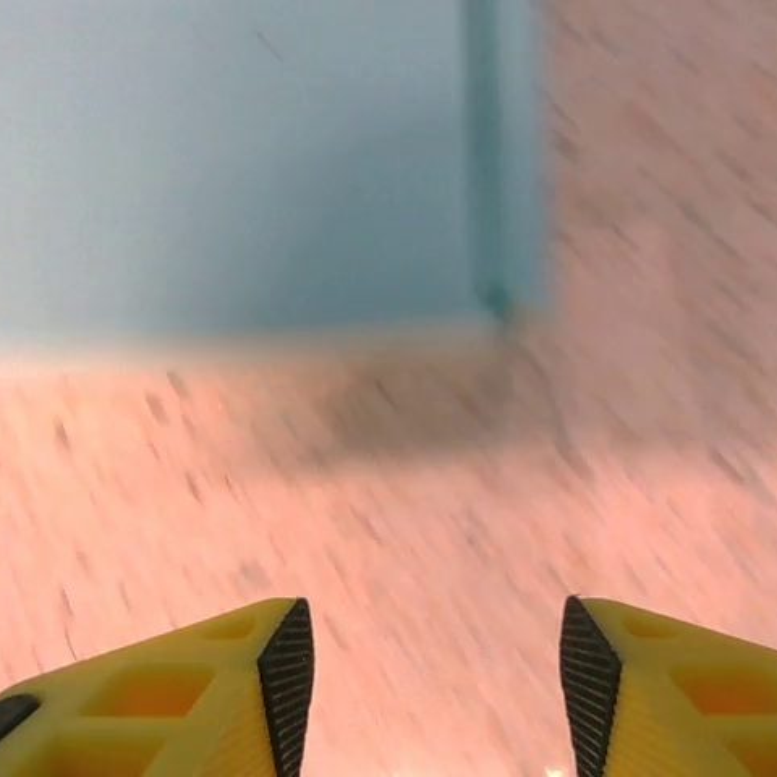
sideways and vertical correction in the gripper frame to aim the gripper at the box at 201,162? 31 mm left and 63 mm up.
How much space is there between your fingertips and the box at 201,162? About 73 mm.
